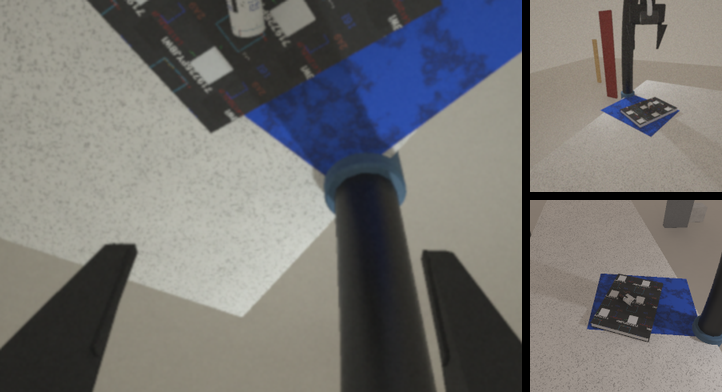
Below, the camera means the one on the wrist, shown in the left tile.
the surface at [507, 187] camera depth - 1.509 meters.
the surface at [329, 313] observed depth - 2.058 meters.
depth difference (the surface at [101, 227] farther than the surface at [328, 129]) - 0.127 meters.
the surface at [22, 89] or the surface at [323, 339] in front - The surface at [22, 89].
